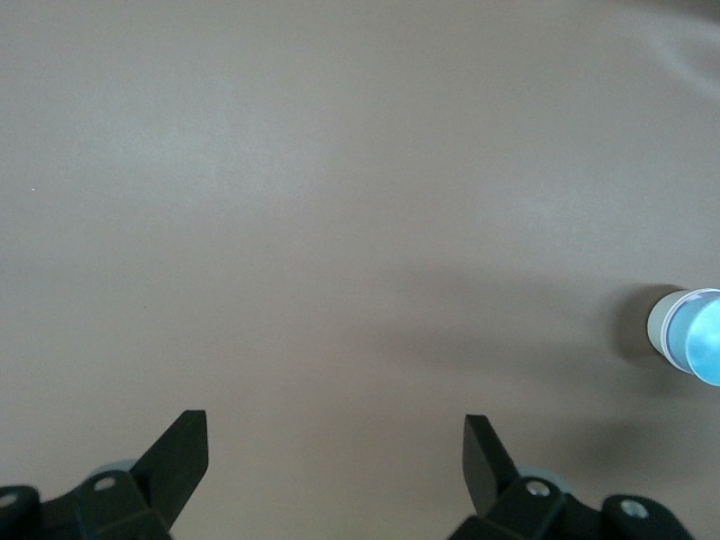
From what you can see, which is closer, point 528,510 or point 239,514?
point 528,510

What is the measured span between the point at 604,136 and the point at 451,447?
0.48m

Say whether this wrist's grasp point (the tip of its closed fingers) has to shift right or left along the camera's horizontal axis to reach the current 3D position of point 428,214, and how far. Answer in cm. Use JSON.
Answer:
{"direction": "right", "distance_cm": 9.8}

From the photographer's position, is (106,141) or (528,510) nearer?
(528,510)

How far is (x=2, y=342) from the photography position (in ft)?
1.92

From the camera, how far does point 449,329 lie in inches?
24.10

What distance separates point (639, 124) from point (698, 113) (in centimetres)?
8.2

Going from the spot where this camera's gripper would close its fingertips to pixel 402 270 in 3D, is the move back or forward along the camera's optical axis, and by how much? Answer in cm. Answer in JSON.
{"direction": "forward", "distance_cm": 43.4}

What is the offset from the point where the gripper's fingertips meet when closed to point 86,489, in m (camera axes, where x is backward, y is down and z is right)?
(0.061, -0.011, -0.056)

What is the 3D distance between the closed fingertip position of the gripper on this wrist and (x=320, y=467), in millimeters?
514

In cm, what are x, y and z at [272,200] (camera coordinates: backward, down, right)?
(-57.8, -9.8, -12.0)

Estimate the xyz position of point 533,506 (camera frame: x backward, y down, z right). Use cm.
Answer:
(-9.8, 5.3, 3.9)

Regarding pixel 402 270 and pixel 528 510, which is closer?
pixel 528 510

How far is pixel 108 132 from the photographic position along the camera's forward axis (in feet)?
1.83

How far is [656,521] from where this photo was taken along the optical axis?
0.299ft

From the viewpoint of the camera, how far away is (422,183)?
585mm

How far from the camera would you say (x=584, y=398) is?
635mm

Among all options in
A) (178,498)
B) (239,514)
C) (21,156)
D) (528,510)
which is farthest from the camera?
(239,514)

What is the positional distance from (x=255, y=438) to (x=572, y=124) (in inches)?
24.27

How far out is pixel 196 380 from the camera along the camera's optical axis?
1.981 feet

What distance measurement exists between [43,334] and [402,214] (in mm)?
513

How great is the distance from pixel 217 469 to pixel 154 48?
0.57 m

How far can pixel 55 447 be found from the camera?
60.5 centimetres

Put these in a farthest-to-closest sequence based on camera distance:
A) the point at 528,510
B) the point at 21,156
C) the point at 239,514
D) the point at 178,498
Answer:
the point at 239,514, the point at 21,156, the point at 178,498, the point at 528,510

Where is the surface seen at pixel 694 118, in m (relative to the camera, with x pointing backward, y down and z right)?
(-0.592, -0.214, 0.453)

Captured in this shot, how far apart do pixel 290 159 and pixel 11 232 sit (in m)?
0.38

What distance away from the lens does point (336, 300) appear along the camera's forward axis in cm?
59.9
